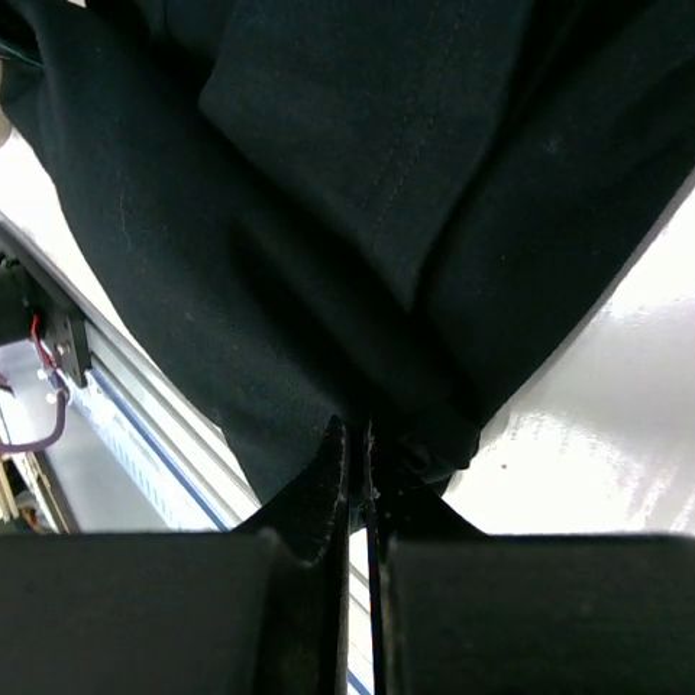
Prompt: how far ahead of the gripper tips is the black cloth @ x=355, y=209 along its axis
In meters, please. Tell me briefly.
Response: To be level with the black cloth @ x=355, y=209, the gripper must still advance 0.042 m.

